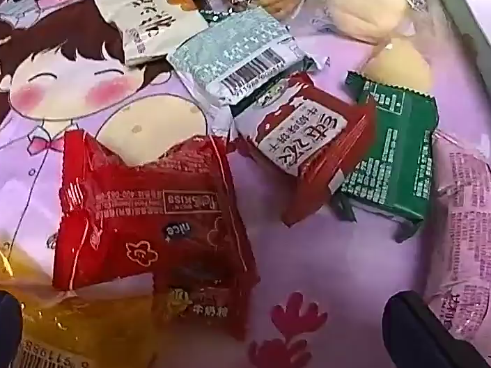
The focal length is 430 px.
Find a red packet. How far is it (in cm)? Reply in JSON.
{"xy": [164, 216], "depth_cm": 16.3}
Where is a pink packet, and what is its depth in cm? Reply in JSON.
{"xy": [478, 285], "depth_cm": 12.8}
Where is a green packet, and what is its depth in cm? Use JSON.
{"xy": [393, 181], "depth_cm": 17.1}
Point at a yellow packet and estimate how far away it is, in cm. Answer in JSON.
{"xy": [79, 367], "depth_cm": 13.4}
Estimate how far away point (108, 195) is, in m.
0.161
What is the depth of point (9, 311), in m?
0.096
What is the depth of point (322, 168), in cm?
15.4
